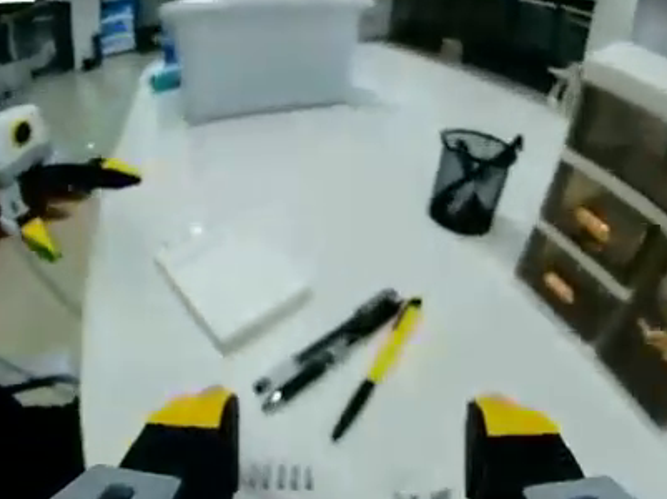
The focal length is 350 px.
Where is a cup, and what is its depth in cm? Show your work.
Position in the image: (471, 180)
Edge pixels: (435, 176), (503, 187)
Size in pixels = √((503 − 435)² + (187 − 176)²) = 69 px
Physical size ≈ 7.5 cm
Depth = focal length × physical size / size in pixels = 350 × 7.5 / 69 = 38.0 cm
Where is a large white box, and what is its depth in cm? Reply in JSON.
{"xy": [265, 50], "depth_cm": 56.8}
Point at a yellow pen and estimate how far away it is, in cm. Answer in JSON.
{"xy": [381, 361], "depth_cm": 24.3}
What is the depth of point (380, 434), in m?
0.203
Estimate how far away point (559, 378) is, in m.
0.238
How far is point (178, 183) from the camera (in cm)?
42.8
